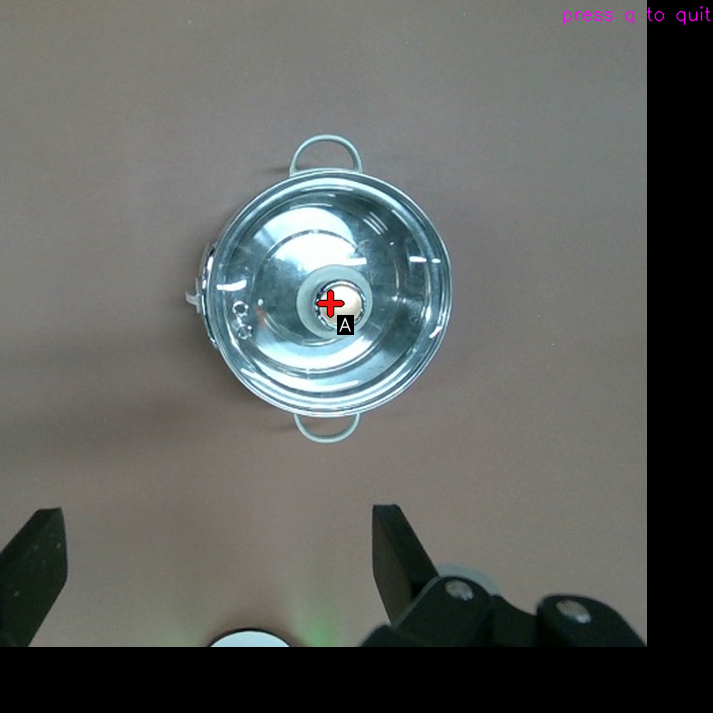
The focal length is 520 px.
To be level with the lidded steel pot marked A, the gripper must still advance 30.0 centimeters.
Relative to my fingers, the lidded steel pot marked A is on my right.
